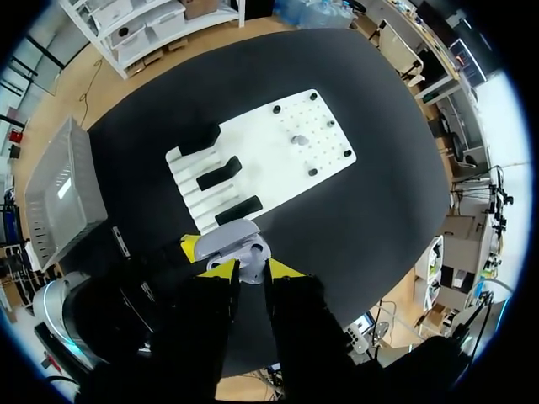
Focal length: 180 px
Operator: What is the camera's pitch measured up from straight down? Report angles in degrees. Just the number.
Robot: 8
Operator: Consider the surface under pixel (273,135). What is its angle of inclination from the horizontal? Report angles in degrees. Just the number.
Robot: 0
